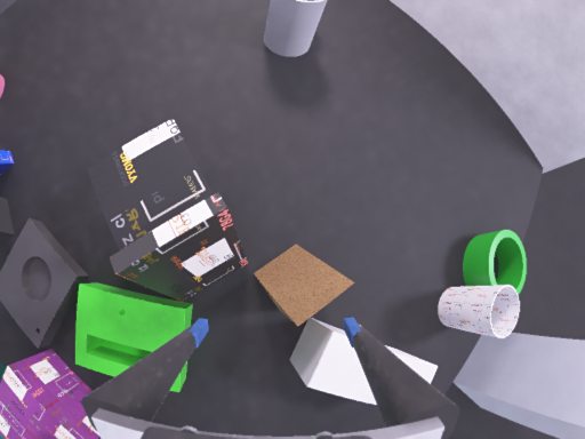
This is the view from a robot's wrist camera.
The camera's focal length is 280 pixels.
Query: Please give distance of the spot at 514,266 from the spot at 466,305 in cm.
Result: Approximately 14 centimetres.
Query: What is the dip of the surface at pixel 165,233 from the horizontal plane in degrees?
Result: Approximately 14 degrees.
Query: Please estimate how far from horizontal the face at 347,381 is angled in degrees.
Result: Approximately 0 degrees.
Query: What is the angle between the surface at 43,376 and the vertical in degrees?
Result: Approximately 0 degrees.
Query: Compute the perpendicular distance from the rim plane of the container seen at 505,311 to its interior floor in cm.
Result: Approximately 9 centimetres.
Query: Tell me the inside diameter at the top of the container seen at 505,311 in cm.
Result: Approximately 6 centimetres.
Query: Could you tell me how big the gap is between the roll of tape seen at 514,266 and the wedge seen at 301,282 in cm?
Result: Approximately 20 centimetres.
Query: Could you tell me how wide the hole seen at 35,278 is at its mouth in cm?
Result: Approximately 5 centimetres.
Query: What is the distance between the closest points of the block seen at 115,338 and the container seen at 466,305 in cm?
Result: Approximately 29 centimetres.
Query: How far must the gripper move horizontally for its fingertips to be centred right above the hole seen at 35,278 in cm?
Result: Approximately 24 centimetres.
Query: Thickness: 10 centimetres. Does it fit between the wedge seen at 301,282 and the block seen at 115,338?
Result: No.
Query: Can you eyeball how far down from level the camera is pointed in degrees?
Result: Approximately 75 degrees.
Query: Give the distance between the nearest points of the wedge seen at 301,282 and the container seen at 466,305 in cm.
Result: Approximately 16 centimetres.
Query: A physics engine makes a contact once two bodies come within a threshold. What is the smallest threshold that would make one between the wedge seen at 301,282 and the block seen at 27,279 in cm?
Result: Approximately 18 centimetres.
